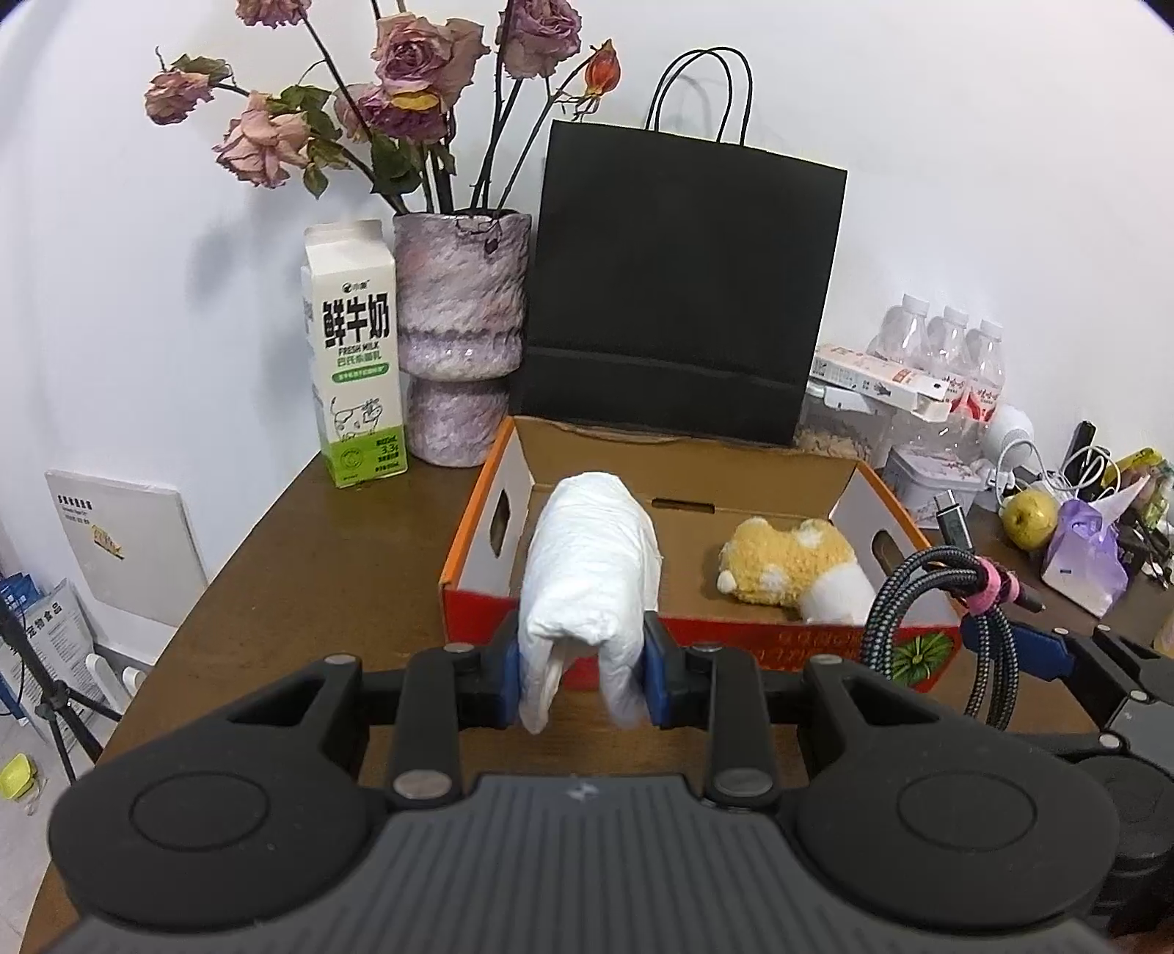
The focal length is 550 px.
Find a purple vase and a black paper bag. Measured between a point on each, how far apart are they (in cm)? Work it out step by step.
Purple vase: at (458, 266), depth: about 41.1 cm
Black paper bag: at (682, 266), depth: about 42.2 cm
Offset in the image plane: about 18.3 cm
Depth offset = 42.2 - 41.1 = 1.1 cm
Straight-line distance = sqrt(offset in the image plane^2 + depth offset^2) = sqrt(18.3^2 + 1.1^2) = 18.3 cm
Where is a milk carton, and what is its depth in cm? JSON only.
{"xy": [348, 273], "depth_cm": 38.5}
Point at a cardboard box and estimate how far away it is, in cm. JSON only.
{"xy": [698, 488], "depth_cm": 48.5}
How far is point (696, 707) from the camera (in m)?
0.099
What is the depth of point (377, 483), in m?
0.482
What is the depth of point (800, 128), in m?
0.439
